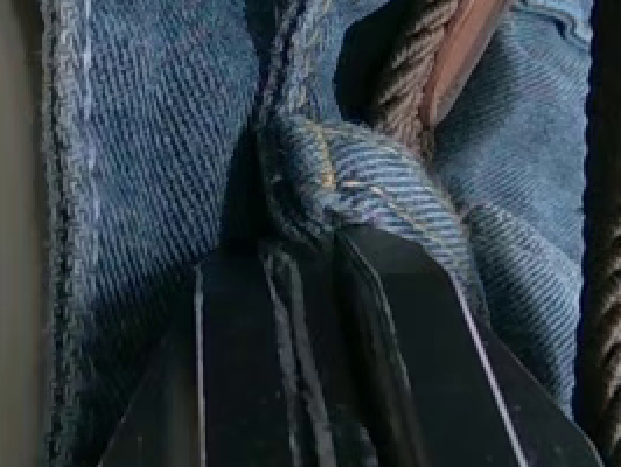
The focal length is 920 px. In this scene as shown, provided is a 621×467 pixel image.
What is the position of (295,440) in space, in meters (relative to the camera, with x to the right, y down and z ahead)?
(-0.001, 0.014, 0.062)

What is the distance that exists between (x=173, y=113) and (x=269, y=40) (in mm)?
20

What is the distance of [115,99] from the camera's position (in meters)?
0.095

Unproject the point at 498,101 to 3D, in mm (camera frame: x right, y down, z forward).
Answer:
(30, -22, 154)

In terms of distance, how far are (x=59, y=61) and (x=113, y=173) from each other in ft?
0.043

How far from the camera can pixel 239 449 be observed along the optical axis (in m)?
0.061

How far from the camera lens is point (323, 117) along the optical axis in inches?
4.14

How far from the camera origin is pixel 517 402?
0.218ft

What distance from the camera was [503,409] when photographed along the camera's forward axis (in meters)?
0.065

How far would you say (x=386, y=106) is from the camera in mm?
114

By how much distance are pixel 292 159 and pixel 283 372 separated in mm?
34

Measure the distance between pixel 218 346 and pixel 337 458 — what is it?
1.2cm

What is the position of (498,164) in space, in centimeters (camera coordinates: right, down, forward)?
(2.9, -1.1, 14.7)

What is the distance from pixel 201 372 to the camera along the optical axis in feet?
0.214

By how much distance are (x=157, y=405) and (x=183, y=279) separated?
0.091 feet

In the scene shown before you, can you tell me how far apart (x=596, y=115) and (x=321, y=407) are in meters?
0.064

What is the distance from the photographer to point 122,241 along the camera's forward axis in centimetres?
8.9

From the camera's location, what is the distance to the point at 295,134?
98 mm
